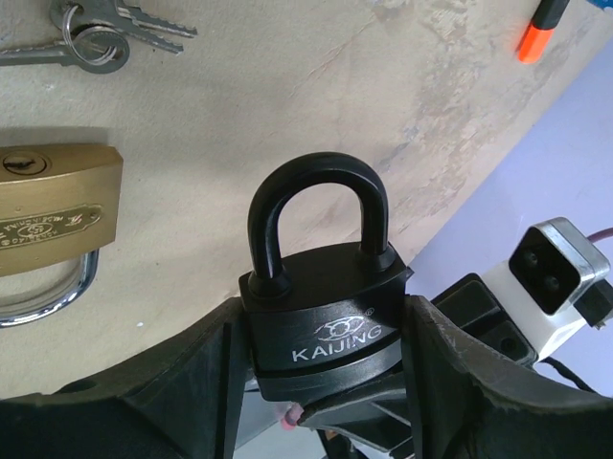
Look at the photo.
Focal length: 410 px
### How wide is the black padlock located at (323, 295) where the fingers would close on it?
5.2 cm.

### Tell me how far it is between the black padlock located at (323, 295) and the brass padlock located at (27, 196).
11.2 cm.

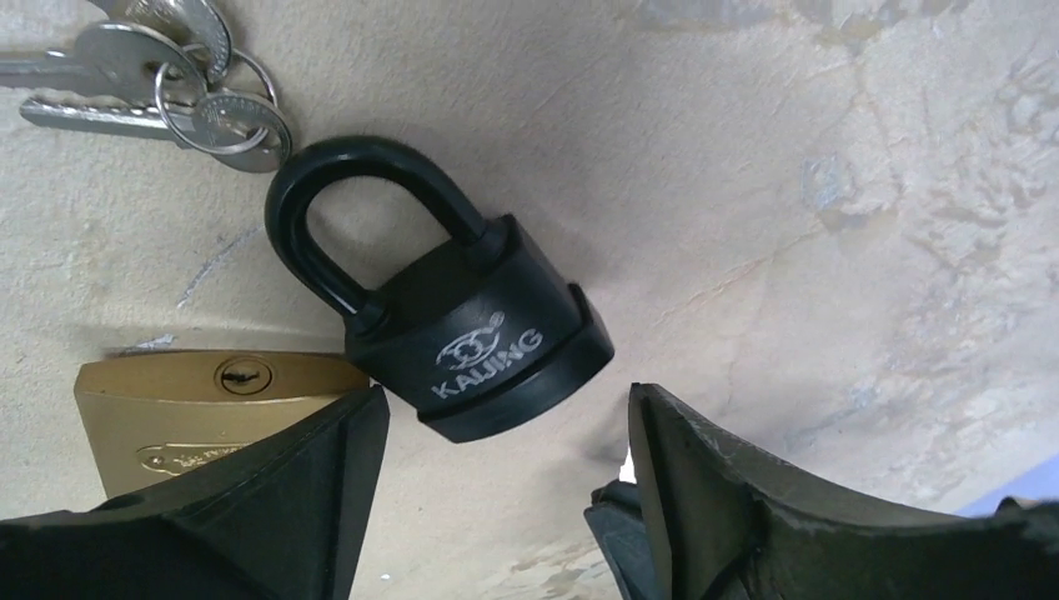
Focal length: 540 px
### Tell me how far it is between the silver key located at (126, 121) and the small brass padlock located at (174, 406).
6.5 cm.

